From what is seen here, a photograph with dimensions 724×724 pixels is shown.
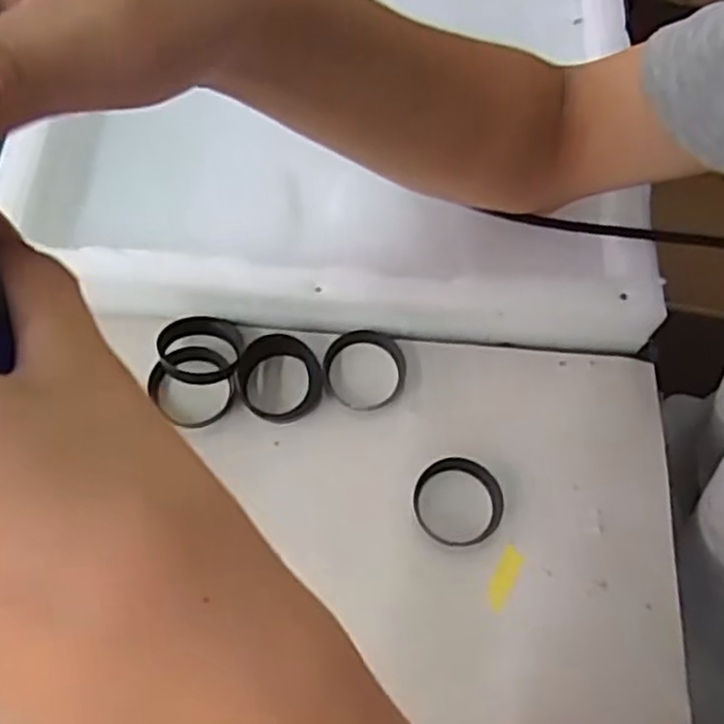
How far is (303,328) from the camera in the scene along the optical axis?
0.413m

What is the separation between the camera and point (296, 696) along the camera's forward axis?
138 mm

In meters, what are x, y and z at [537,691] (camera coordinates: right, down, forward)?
(0.081, 0.153, 0.351)

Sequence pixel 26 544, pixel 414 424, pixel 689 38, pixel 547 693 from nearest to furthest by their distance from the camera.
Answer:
pixel 26 544, pixel 689 38, pixel 547 693, pixel 414 424

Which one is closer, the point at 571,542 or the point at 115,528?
the point at 115,528

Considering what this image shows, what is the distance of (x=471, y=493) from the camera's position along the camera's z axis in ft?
1.250

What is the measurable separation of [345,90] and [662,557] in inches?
10.59

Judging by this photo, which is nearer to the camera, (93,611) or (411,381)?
(93,611)

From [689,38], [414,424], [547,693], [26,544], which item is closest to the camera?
[26,544]

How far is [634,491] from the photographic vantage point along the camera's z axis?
15.36 inches

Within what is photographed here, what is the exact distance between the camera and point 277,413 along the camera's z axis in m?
0.401

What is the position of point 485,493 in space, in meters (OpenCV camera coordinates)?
(0.062, 0.066, 0.381)

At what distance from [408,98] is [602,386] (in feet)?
0.656

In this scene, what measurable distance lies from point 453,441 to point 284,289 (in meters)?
0.118

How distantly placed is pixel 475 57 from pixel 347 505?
21.8cm

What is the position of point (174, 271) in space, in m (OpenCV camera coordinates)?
(-0.095, -0.046, 0.382)

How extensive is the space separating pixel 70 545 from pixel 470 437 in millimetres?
290

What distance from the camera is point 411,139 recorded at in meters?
0.310

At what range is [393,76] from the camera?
0.926 feet

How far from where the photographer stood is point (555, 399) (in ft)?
1.337

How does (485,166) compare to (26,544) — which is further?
(485,166)

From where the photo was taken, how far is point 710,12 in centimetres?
31.9

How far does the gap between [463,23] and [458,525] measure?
34.8 cm
